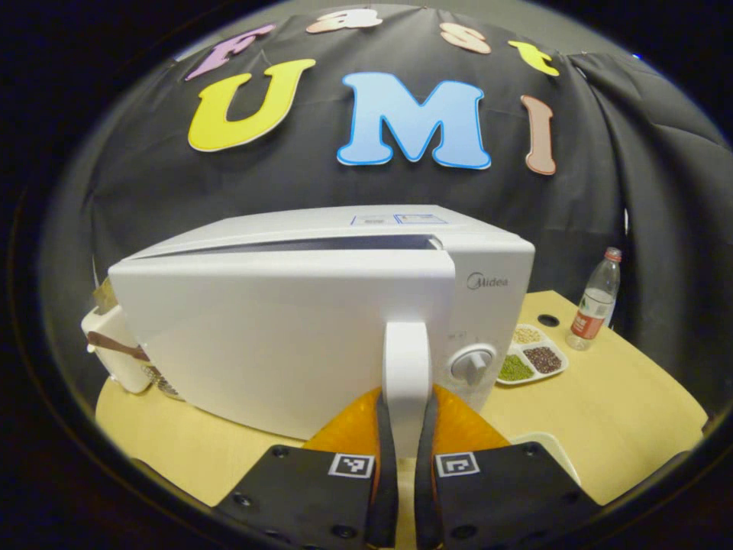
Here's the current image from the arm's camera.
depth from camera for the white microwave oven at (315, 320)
13.5 cm
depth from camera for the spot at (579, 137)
42.2 cm
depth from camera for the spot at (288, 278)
12.6 cm
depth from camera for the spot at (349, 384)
15.3 cm
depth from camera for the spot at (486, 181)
51.3 cm
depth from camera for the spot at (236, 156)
45.6 cm
